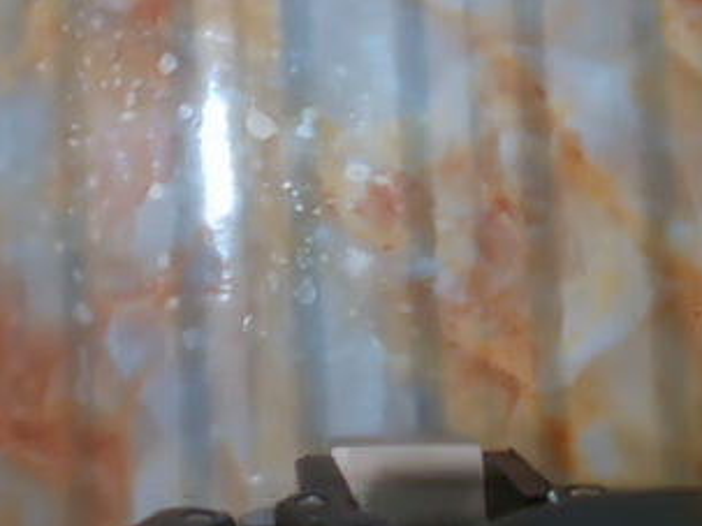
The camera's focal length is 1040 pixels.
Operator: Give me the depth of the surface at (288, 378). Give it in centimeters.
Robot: 40.6 cm
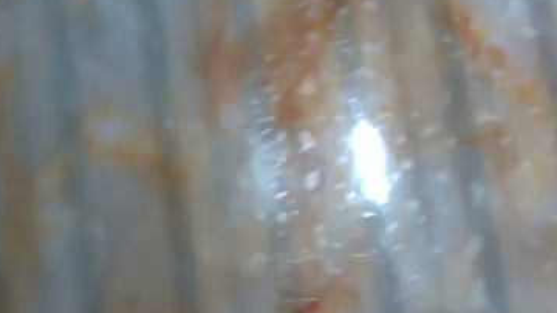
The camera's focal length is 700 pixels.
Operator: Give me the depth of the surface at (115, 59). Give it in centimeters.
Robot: 33.3 cm
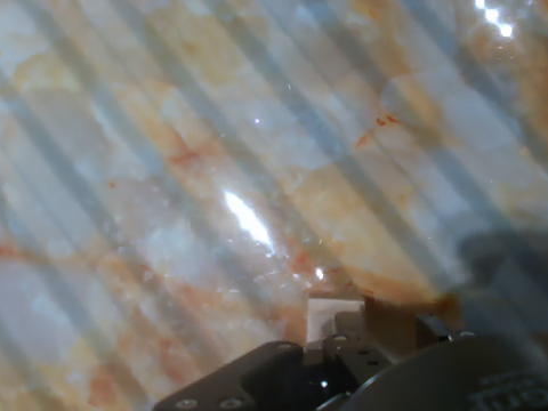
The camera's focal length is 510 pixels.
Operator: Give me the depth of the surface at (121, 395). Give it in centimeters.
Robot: 30.6 cm
